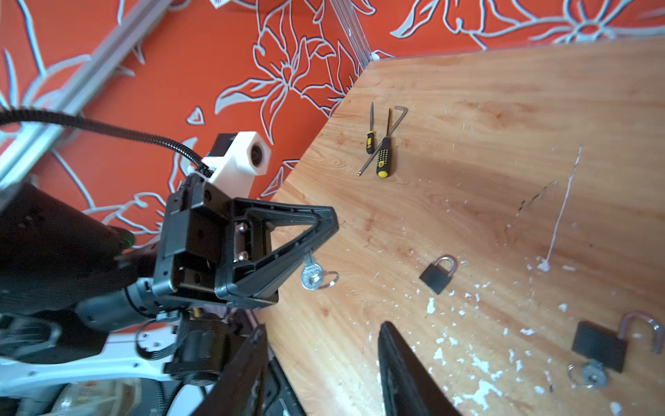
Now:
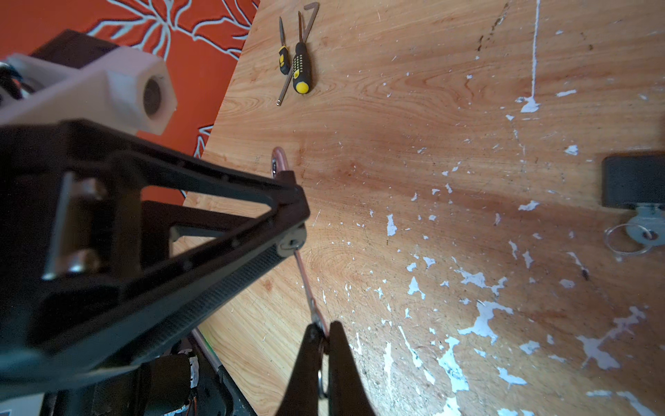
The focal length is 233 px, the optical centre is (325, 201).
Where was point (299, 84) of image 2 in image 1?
[381, 172]
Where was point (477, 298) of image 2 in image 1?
[480, 378]
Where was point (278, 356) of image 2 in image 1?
[325, 366]
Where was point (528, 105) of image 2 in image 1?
[543, 264]
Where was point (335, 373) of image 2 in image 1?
on the gripper
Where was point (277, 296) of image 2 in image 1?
[332, 322]
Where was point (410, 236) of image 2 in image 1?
[443, 319]
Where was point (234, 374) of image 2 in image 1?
[286, 367]
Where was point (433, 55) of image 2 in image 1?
[487, 196]
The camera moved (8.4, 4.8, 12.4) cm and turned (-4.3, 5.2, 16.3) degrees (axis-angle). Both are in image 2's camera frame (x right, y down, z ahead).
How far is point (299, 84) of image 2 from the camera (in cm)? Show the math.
In image 1: (381, 172)
Lens distortion: small, but non-square pixels can throw off triangulation
Depth ~ 34.1 cm
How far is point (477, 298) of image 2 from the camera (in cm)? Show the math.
In image 1: (480, 378)
Lens distortion: small, but non-square pixels can throw off triangulation
Depth ~ 17.1 cm
